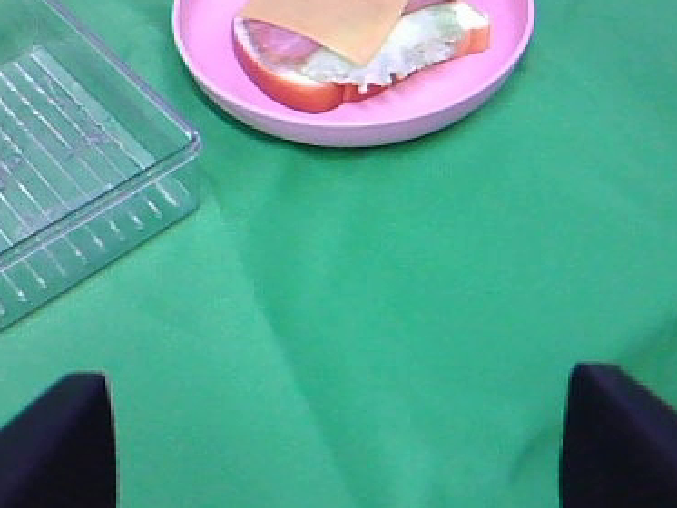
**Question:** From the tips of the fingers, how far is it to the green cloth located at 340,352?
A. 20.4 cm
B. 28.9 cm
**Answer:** B. 28.9 cm

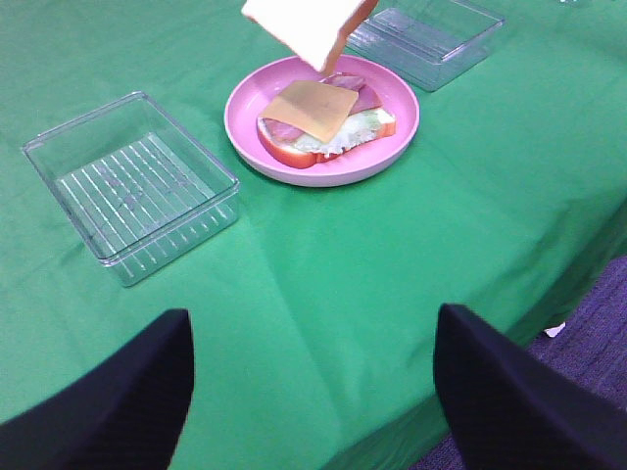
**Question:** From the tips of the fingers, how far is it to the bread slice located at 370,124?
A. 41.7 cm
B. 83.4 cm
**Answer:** A. 41.7 cm

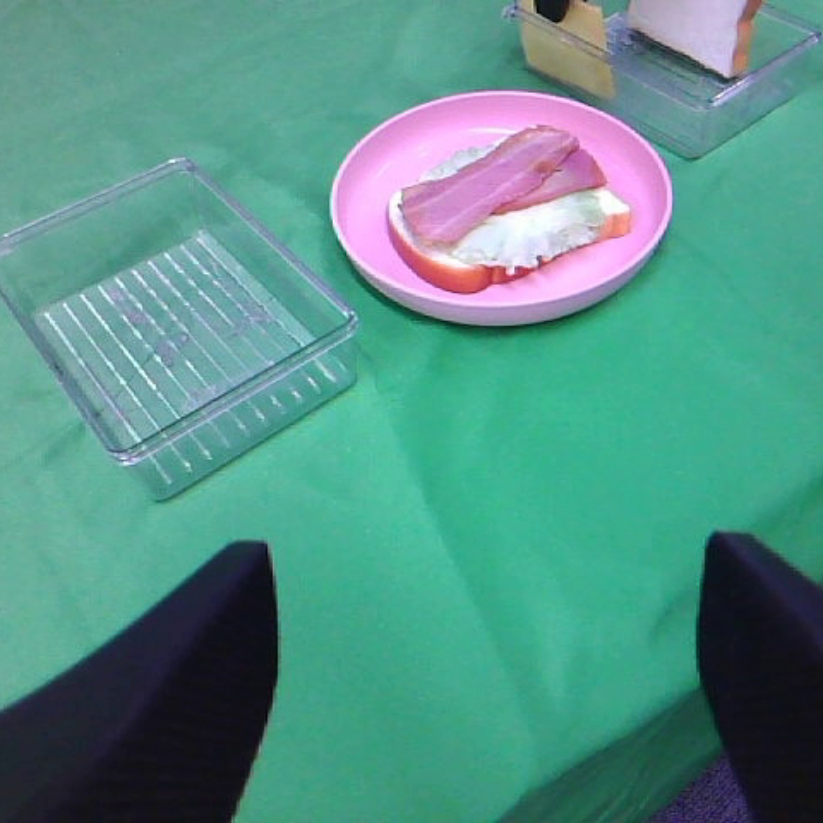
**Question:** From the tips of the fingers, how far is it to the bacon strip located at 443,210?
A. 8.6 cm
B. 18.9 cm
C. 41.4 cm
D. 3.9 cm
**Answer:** C. 41.4 cm

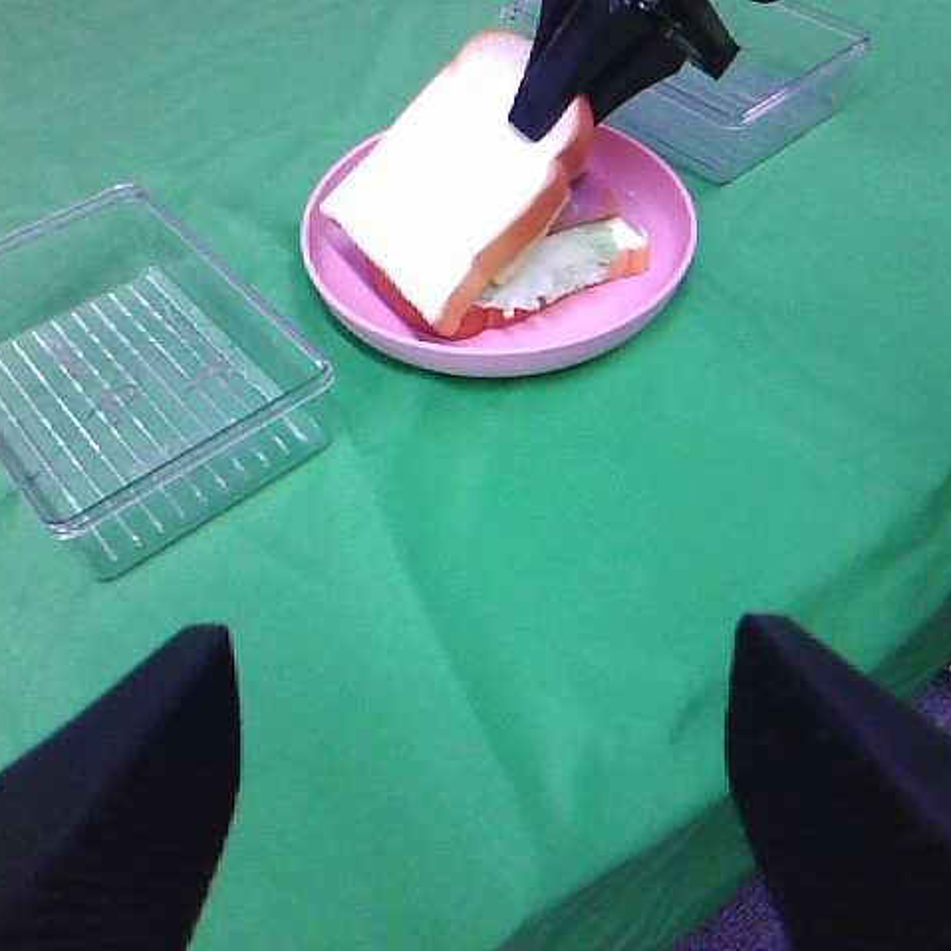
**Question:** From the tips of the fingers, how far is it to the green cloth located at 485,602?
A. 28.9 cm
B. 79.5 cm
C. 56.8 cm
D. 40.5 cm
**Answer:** A. 28.9 cm

